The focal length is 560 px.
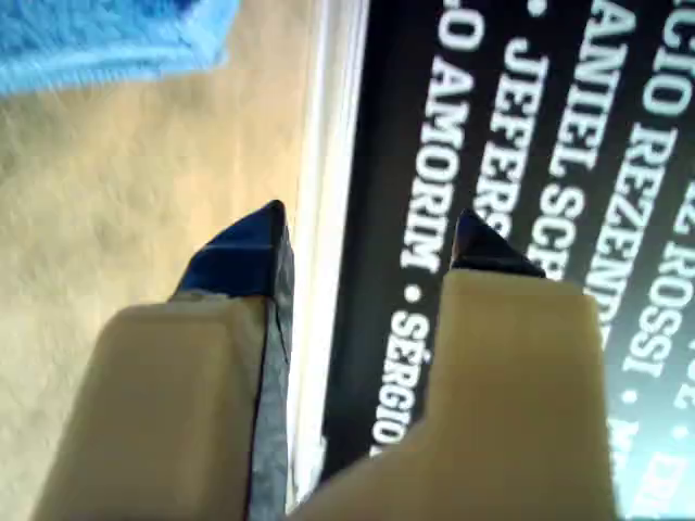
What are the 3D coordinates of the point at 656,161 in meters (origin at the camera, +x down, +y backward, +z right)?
(-0.078, -0.363, 0.195)

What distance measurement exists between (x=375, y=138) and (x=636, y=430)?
0.308m

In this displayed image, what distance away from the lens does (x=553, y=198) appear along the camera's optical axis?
387 mm

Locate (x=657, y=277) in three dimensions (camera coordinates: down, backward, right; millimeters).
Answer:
(-2, -392, 211)

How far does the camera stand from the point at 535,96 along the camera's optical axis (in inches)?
14.31

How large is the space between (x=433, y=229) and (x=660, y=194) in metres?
0.154

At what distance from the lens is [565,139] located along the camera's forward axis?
370 millimetres

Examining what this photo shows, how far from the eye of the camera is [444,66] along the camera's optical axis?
368 millimetres

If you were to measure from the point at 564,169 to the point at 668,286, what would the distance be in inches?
4.45

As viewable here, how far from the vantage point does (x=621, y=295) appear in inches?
15.88

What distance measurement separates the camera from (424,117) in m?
0.384

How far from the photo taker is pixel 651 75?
344mm

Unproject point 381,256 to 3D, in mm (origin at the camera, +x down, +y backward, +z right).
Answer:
(-18, -433, 18)

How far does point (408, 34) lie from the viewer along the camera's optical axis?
36.5 centimetres

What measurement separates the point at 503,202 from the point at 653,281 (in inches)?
4.73

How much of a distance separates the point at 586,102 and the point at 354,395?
0.294 m

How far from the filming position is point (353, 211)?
423 millimetres

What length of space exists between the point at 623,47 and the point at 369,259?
22.2cm
